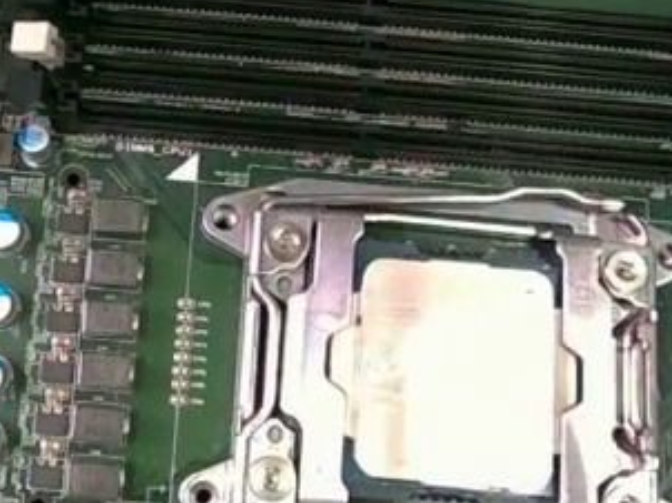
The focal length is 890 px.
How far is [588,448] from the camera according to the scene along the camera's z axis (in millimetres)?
184

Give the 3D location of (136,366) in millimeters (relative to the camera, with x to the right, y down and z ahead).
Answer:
(-40, 23, 176)

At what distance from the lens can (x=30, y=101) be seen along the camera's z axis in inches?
6.42

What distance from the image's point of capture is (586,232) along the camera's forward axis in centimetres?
19.5

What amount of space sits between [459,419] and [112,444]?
0.068 meters

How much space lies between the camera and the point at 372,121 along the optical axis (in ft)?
0.635

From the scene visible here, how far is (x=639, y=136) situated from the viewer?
0.204 meters

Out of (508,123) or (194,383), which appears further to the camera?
(508,123)

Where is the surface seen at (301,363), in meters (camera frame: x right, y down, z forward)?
(-0.007, 0.022, 0.177)

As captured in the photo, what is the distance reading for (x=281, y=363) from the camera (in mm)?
177

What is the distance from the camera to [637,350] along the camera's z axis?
0.190 meters

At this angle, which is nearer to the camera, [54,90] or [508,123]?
[54,90]

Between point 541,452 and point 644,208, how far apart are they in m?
0.060

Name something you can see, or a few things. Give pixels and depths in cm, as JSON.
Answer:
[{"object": "cpu", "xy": [457, 370], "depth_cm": 18.0}, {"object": "green motherboard", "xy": [125, 357], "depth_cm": 16.9}]

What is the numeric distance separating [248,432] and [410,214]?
5.6 cm

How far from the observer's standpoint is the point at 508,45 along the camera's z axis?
0.663ft

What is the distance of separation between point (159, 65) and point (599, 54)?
97 millimetres
